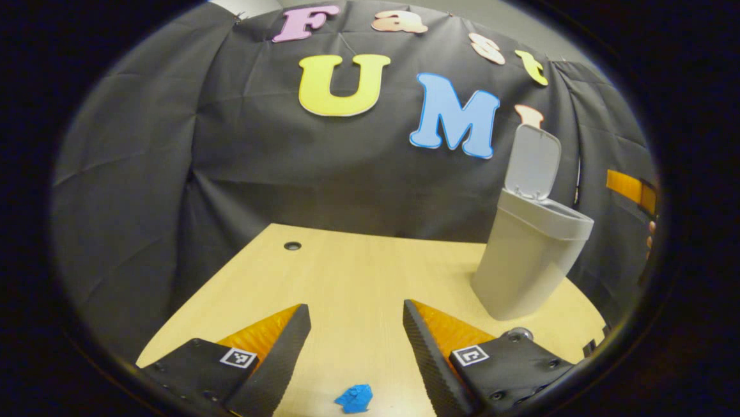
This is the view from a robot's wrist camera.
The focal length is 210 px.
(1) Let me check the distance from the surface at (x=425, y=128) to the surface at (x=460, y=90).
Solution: Around 0.239 m
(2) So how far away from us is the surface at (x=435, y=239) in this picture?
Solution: Around 0.773 m
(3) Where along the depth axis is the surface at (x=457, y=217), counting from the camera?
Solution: Around 0.746 m
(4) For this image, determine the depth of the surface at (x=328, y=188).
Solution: Around 0.697 m
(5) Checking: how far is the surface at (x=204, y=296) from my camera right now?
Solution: Around 0.317 m
